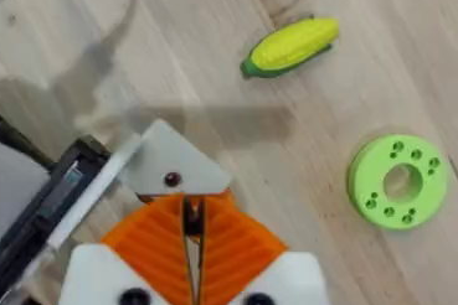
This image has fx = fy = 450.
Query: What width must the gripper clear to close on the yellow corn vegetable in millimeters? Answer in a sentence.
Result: Side to side, the width of the yellow corn vegetable is about 35 mm.
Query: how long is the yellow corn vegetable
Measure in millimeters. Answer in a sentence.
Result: Physically, the yellow corn vegetable is about 91 mm in length.
